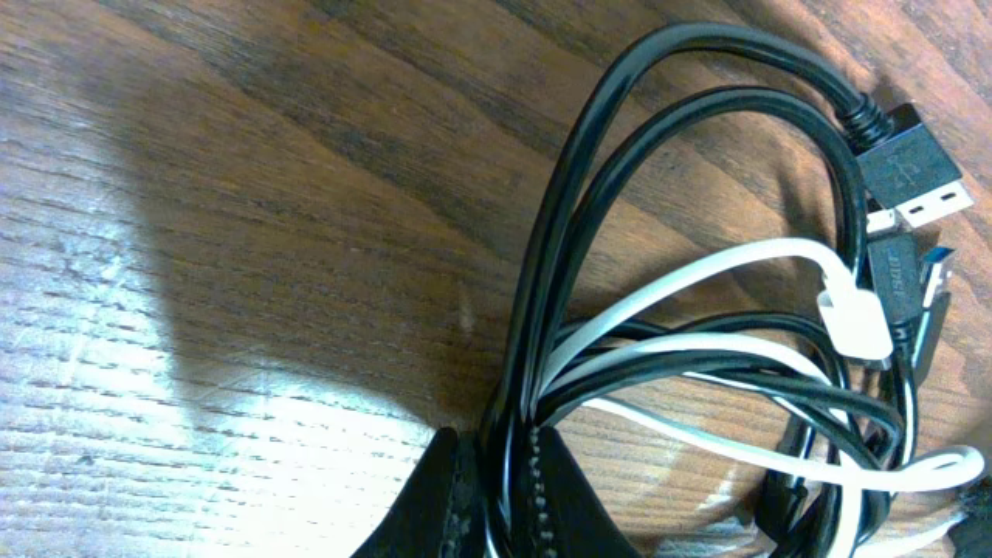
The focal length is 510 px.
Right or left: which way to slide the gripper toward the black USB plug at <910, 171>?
Right
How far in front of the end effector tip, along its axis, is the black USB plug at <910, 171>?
0.034 meters
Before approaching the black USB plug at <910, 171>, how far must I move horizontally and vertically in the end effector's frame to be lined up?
0.088 meters right / 0.046 meters up
